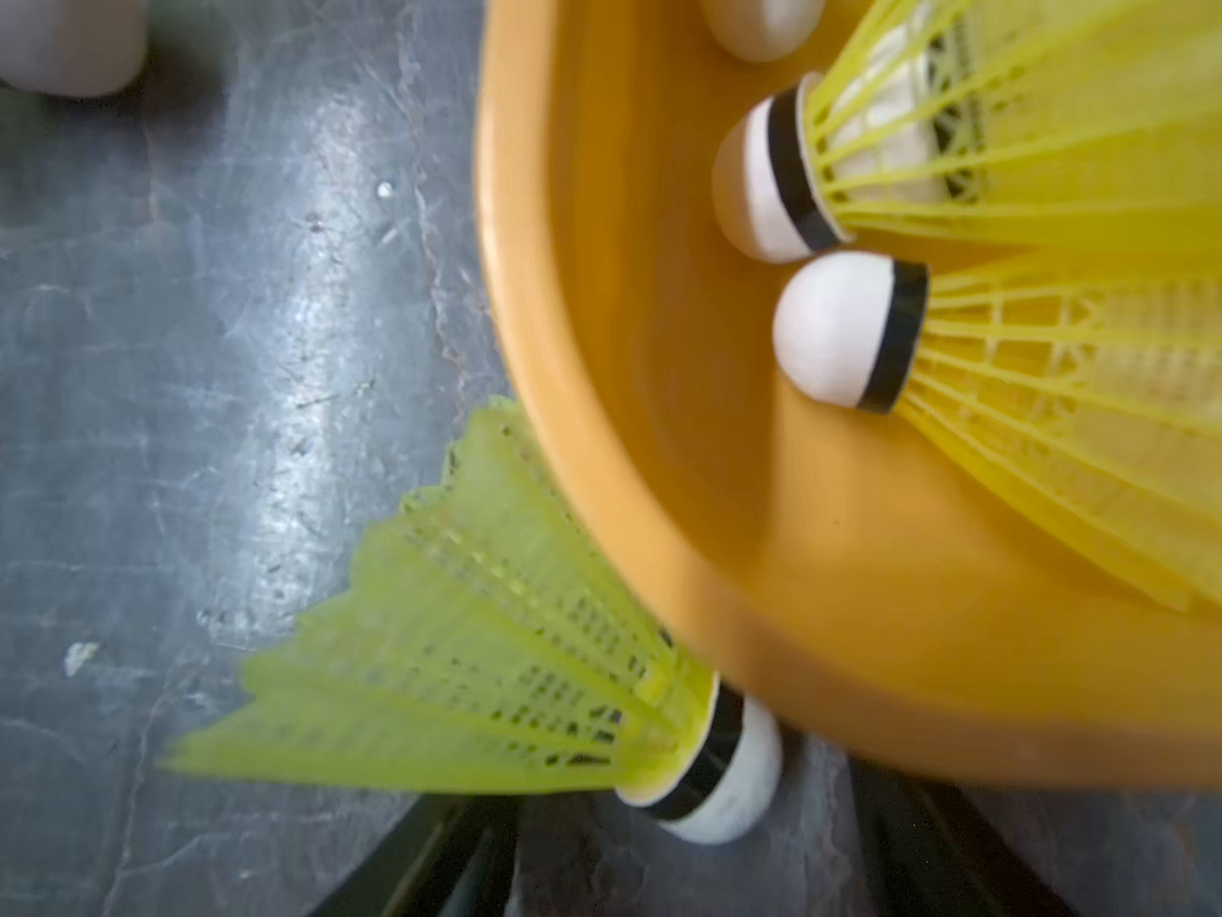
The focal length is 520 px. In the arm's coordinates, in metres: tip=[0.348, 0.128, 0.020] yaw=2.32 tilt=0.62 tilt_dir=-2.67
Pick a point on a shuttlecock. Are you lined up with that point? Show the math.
Shuttlecock: at (1166, 403)
Going straight down, the gripper lands at: (689, 742)
Gap right in the image: about 0.057 m
Gap up in the image: about 0.054 m
Image right, in the arm's axes = (cos(yaw), sin(yaw)) = (cos(2.32), sin(2.32)) = (-0.681, 0.732)
Image up, in the arm's axes = (-sin(yaw), cos(yaw)) = (-0.732, -0.681)
Move = gap right * image right + gap up * image up = 0.057 * (-0.681, 0.732) + 0.054 * (-0.732, -0.681) = (-0.078, 0.005) m
Target = tip + move = (0.348, 0.128) + (-0.078, 0.005) = (0.270, 0.133) m
Length of the move = sqrt((-0.078)^2 + 0.005^2) = 0.078 m
Lined up (within 0.02 m)? 0.078 >= 0.02, so no
